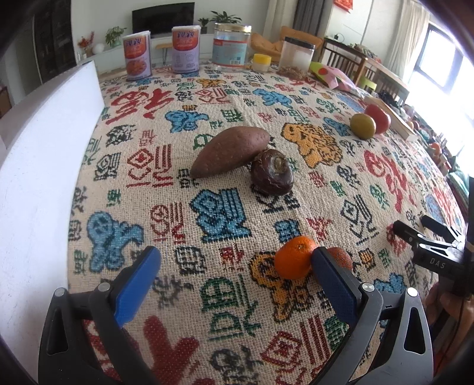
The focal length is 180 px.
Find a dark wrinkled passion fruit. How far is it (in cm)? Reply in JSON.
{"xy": [270, 170], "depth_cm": 15.8}
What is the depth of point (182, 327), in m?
0.099
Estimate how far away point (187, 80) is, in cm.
31.7
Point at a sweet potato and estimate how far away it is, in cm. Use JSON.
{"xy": [236, 146], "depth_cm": 15.9}
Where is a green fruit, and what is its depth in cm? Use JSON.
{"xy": [363, 125], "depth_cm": 24.7}
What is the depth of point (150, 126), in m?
0.215
